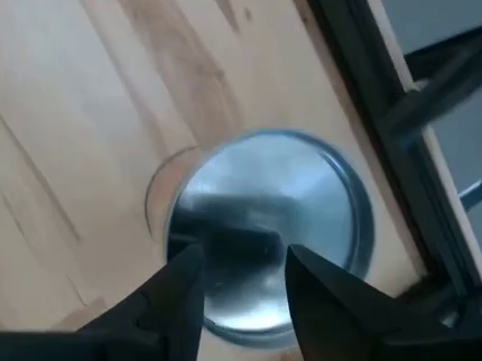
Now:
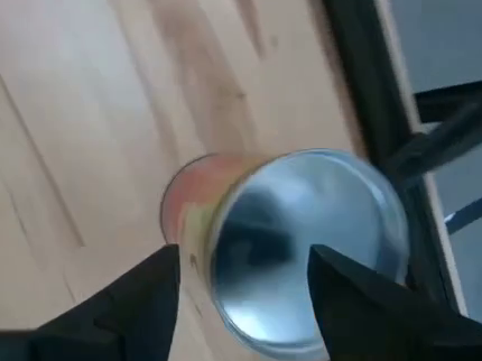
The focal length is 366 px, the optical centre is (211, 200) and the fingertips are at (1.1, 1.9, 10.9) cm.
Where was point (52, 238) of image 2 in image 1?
[49, 236]
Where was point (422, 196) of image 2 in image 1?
[423, 157]
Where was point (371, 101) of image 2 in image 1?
[357, 63]
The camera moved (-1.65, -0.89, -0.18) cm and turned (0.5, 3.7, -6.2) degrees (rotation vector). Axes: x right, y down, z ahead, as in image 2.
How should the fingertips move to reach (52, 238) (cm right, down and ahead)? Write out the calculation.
In image 1: (49, 236)
Lens distortion: small
Corrected for the turn = (49, 236) rotated by (-0.5, -3.7, 6.2) degrees = (17, 221)
Disparity in x = 17 - 52 = -35 px
Pixels from centre = 17 - 211 = -194 px
Depth = (focal length * move right - pixels from centre * move ahead) / disparity = (366 * (-1.65) - (-194) * (-0.18)) / (-35) = (-603.9 - 34.92) / (-35) = -638.82 / (-35) = 18.3 cm
Right of the camera = (x - centre x) * depth / focal length = (52 - 211) * 18.3 / 366 = -8.0 cm
Down from the camera = (y - centre y) * depth / focal length = (238 - 200) * 18.3 / 366 = 1.9 cm
Offset = (right, down, depth) - fingertips = (-8.0, 1.9, 18.3) - (1.1, 1.9, 10.9) = (-9.1, 0.0, 7.4) cm
If I closed now, would that point be between the fingertips? no
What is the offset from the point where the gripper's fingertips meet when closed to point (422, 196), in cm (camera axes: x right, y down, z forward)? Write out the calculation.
In image 1: (423, 157)
Lens distortion: small
Corrected for the turn = (423, 157) rotated by (-0.5, -3.7, 6.2) degrees = (395, 183)
Disparity in x = 395 - 422 = -27 px
Pixels from centre = 395 - 211 = 184 px
Depth = (focal length * move right - pixels from centre * move ahead) / disparity = (366 * (-1.65) - 184 * (-0.18)) / (-27) = (-603.9 - (-33.12)) / (-27) = -570.78 / (-27) = 21.1 cm
Right of the camera = (x - centre x) * depth / focal length = (422 - 211) * 21.1 / 366 = 12.2 cm
Down from the camera = (y - centre y) * depth / focal length = (196 - 200) * 21.1 / 366 = -0.2 cm
Offset = (right, down, depth) - fingertips = (12.2, -0.2, 21.1) - (1.1, 1.9, 10.9) = (11.1, -2.1, 10.2) cm
If I closed now, would that point be between the fingertips? no
